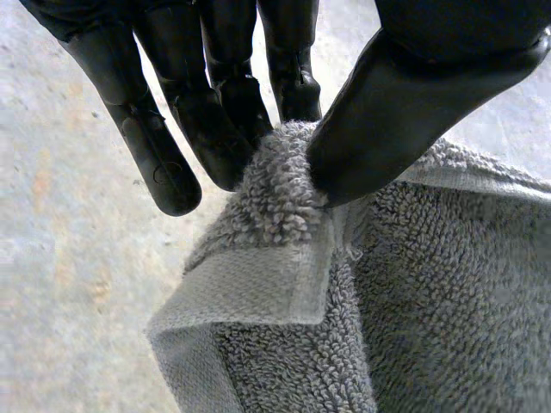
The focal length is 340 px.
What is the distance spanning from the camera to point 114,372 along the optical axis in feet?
1.818

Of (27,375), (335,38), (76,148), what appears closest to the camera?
(27,375)

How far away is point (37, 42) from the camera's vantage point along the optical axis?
64.0 cm

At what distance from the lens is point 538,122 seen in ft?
3.779

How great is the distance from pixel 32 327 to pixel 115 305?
120 millimetres

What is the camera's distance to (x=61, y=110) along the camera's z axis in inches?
24.65

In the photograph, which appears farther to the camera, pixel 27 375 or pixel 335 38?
pixel 335 38

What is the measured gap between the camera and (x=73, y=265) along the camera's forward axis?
0.569 m

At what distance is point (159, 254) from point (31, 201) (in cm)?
22.8

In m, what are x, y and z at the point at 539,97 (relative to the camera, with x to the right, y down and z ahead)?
(0.941, -0.400, 1.198)

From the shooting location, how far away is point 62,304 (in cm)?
54.7

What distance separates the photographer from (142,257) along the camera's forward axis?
62.1 cm

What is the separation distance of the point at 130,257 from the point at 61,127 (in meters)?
0.273

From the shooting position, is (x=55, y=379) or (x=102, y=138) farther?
(x=102, y=138)

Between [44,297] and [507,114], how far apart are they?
1.321m

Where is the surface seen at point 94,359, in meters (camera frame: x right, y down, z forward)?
(-0.297, 0.245, 0.547)

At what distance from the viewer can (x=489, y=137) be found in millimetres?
1008

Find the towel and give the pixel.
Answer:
(284, 198)
